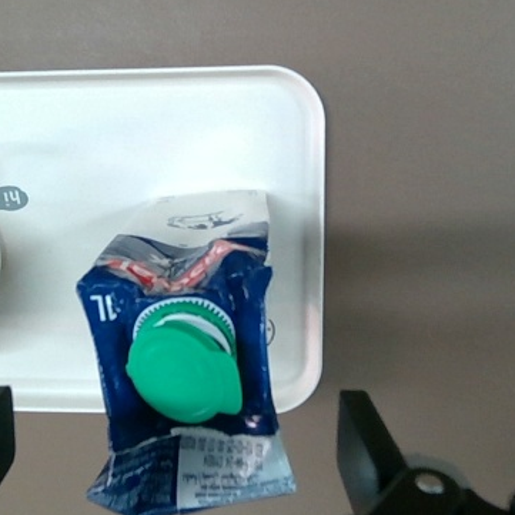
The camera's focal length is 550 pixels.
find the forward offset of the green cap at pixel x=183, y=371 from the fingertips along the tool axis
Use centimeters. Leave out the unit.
1.1
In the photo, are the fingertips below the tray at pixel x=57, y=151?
yes
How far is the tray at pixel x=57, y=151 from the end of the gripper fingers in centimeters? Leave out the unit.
22.8
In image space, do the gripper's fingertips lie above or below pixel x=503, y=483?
above
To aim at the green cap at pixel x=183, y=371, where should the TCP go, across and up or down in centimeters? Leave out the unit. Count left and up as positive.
[0.0, 0.5]
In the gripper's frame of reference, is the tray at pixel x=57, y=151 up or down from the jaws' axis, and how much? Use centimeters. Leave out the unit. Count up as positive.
7.0
